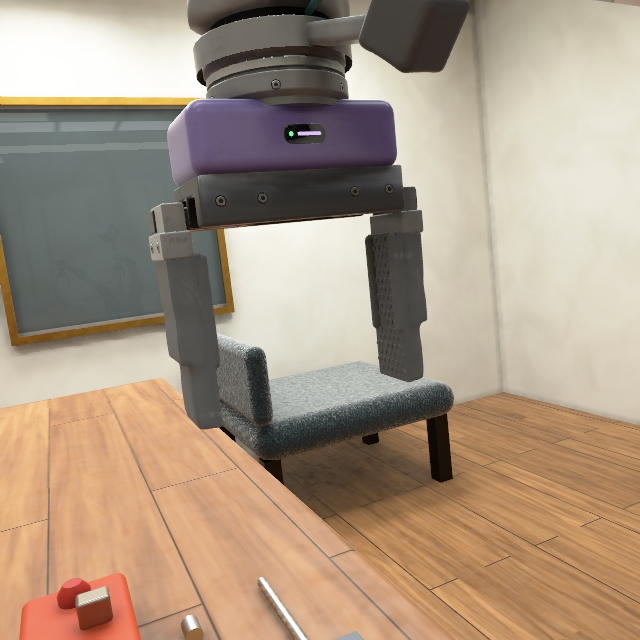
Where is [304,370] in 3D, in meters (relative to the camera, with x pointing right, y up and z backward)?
(-0.103, -0.336, -3.821)

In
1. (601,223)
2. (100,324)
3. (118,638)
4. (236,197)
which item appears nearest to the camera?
(236,197)

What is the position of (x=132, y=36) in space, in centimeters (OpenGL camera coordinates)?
(-105.8, 159.9, -324.0)

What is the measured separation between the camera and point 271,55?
0.751 ft

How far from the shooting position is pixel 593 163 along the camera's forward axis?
11.545 ft

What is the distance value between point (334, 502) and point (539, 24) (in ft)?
10.650

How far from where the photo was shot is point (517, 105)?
13.086ft

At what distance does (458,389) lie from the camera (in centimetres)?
437.6

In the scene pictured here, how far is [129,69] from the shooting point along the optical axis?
3.244 metres

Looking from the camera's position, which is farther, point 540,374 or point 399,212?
point 540,374

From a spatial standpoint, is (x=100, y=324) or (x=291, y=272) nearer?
(x=100, y=324)

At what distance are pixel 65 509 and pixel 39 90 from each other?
2909mm

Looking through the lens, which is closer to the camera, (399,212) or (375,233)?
(399,212)

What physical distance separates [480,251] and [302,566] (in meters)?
4.044

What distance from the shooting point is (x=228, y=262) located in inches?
140.00

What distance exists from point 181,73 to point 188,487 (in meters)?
3.082

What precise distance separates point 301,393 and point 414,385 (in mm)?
593

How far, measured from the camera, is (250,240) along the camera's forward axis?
11.834ft

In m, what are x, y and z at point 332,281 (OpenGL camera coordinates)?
(0.084, 0.259, -3.867)

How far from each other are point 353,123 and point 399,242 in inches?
2.38

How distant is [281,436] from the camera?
2540mm

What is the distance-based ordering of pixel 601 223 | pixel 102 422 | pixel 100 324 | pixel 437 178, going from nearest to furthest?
pixel 102 422, pixel 100 324, pixel 601 223, pixel 437 178

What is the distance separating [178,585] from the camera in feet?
1.984
